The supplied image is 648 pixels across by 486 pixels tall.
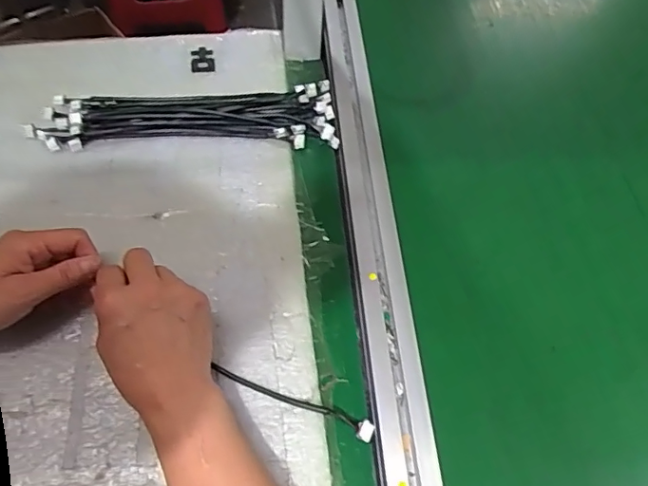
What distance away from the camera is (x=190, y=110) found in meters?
0.533

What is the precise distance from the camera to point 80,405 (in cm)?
38.8

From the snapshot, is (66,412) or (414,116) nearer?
(66,412)

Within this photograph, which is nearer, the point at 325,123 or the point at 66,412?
the point at 66,412

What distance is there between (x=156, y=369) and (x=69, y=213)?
0.644 feet

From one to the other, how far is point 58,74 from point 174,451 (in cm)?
43.5

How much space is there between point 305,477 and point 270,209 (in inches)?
9.04

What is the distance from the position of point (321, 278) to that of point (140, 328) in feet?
0.536

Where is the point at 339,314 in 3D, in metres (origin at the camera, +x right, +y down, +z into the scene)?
(0.013, 0.060, 0.442)

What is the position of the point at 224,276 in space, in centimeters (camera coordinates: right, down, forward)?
(-8.3, 2.8, 44.3)

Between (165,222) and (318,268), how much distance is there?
14.1cm

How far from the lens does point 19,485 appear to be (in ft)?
1.167

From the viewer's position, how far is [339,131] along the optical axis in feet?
1.782

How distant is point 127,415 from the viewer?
383 millimetres

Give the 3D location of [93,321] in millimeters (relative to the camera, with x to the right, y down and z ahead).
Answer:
(-180, 61, 415)

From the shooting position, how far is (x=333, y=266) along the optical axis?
1.536 feet

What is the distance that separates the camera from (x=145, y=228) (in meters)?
0.467

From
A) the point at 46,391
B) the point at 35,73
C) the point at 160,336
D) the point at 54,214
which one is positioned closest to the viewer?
the point at 160,336

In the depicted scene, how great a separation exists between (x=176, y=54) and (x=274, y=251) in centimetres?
27.6

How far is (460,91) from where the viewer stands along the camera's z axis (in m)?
0.555

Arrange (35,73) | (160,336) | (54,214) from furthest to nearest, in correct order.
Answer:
(35,73), (54,214), (160,336)

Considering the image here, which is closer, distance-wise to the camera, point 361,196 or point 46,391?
point 46,391

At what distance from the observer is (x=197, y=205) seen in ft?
1.571
